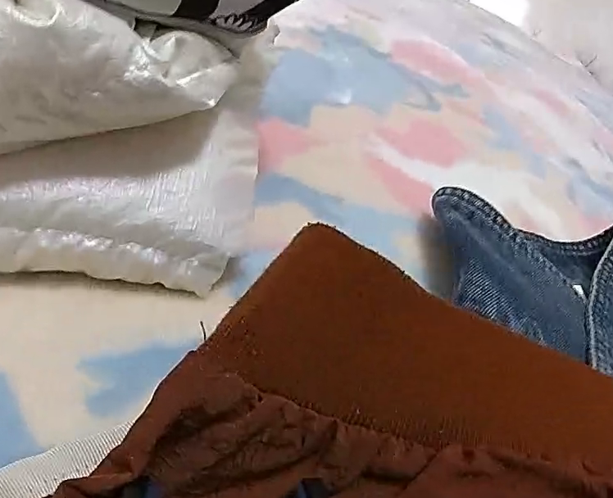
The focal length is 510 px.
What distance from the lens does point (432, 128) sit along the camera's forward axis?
345 millimetres

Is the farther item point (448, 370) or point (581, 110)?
point (581, 110)

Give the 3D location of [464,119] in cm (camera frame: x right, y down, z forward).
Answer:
(12.6, -10.7, 38.3)

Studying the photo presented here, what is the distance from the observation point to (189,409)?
0.108 m

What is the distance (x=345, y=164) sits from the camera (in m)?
0.267

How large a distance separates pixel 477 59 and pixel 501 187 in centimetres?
33.0

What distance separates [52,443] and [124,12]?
125mm

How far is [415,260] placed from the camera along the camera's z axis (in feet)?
0.735

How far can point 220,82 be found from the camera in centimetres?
15.9

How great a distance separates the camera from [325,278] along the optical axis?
0.131 m

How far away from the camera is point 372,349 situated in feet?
0.422

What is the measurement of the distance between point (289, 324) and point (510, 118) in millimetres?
394

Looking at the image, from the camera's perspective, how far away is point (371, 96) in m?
0.351

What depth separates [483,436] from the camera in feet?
0.420

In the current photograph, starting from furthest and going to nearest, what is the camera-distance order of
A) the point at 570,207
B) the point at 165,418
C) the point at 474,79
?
the point at 474,79 → the point at 570,207 → the point at 165,418

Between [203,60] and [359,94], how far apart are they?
21.3 cm

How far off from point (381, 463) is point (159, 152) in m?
0.116

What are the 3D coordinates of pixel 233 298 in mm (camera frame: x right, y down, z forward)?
(-25, 17, 176)

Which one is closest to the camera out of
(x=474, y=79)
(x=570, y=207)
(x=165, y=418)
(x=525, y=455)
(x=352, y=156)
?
(x=165, y=418)

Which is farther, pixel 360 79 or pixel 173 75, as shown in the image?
pixel 360 79

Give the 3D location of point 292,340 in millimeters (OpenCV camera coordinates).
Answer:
(-3, 22, 123)
